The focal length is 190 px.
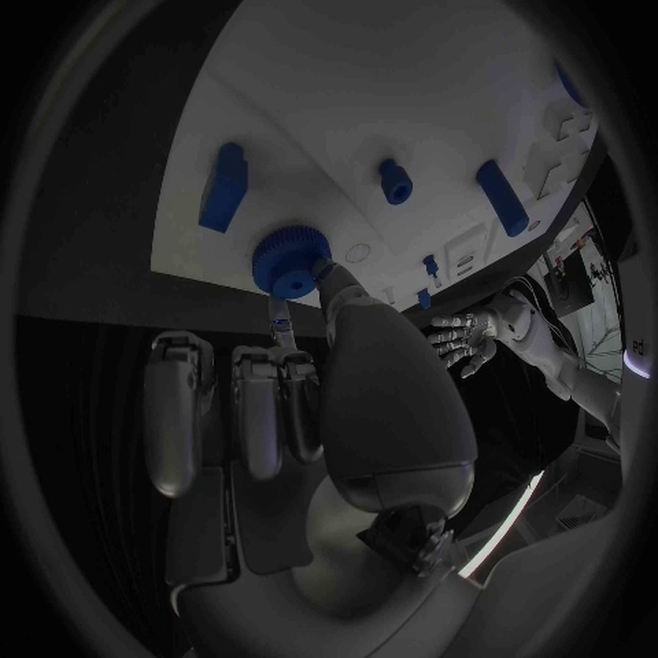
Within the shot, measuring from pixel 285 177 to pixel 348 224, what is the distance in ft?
0.183

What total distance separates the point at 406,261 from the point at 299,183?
0.145 metres

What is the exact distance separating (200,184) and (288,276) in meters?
0.069

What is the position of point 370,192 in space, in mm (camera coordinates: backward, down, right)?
(-84, -56, 24)

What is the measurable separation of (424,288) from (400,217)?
209mm

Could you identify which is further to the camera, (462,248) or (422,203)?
(462,248)

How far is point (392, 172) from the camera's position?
0.067 metres

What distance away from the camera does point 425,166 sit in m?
0.072

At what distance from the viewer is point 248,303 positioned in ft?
0.608

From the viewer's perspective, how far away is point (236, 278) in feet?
0.458

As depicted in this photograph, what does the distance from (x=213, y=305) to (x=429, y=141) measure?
0.659 ft

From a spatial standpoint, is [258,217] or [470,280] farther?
[470,280]

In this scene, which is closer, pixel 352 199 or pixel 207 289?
pixel 352 199

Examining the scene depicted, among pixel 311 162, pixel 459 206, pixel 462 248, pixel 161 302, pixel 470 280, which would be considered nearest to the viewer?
pixel 311 162

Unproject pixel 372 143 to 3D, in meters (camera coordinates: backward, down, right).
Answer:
(-0.060, -0.062, 0.020)

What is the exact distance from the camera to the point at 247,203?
0.282ft

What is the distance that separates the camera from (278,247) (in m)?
0.107

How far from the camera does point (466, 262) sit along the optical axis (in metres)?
0.203

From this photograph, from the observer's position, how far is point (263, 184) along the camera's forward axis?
3.15 inches

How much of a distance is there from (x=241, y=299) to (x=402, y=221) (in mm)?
155

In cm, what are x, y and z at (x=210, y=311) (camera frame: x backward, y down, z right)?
(-17.6, -1.4, -12.4)

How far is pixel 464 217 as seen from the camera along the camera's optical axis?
5.26 inches

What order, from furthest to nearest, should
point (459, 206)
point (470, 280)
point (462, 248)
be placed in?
point (470, 280) → point (462, 248) → point (459, 206)
